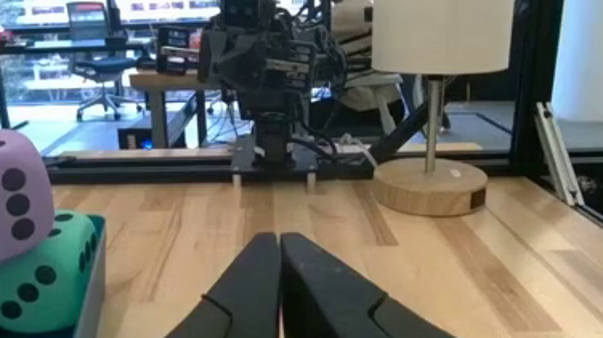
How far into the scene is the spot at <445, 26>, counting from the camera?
The spot at <445, 26> sits about 57.5cm away.

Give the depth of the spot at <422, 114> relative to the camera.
It's 73.9cm away.

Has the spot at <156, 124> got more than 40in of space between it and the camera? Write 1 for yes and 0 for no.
1

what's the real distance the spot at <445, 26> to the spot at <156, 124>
It's about 155.1cm.

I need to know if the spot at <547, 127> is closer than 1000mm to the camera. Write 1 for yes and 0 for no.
1

